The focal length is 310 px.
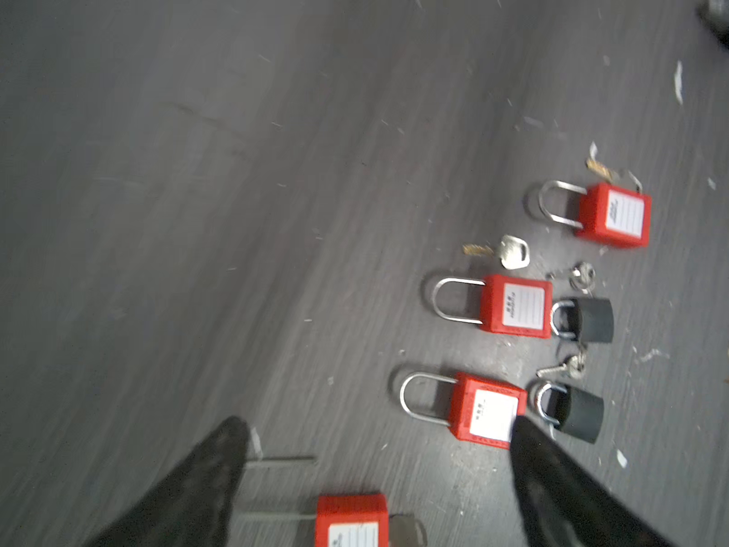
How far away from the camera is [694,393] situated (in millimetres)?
243

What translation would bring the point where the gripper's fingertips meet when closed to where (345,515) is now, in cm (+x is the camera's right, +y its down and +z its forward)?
(-1.4, 9.2, 9.9)

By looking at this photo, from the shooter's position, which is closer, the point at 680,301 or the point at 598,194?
the point at 598,194

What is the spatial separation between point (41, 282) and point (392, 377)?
24.0cm

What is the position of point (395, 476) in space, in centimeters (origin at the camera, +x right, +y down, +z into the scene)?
(2.2, 13.2, 21.8)

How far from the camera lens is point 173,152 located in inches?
8.64

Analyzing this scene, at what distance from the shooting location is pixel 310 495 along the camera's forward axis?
0.695ft

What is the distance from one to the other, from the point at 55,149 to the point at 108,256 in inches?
3.11

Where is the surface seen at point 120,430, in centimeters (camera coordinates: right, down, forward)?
(-15.6, 9.4, 20.5)

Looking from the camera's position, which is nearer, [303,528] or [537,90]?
[303,528]

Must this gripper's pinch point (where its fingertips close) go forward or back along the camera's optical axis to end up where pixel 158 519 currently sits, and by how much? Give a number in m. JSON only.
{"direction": "back", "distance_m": 0.027}

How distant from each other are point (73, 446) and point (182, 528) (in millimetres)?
202

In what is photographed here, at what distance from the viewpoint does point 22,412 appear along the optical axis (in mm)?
201

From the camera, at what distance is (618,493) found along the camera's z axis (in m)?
0.231

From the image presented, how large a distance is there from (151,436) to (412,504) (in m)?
0.179

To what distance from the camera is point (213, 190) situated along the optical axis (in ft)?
0.721

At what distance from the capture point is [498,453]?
0.225m

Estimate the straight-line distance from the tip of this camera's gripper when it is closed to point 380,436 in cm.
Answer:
13.7

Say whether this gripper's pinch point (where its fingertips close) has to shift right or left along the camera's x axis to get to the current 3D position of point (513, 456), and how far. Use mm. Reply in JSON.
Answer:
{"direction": "right", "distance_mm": 43}

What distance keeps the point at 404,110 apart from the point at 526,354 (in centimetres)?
20.0

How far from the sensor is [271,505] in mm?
209

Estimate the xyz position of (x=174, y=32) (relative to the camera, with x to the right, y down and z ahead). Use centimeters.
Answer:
(-14.1, -16.8, 22.5)

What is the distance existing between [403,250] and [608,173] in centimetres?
18.8

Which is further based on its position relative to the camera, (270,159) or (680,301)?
(680,301)

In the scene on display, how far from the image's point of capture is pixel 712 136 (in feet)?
0.857
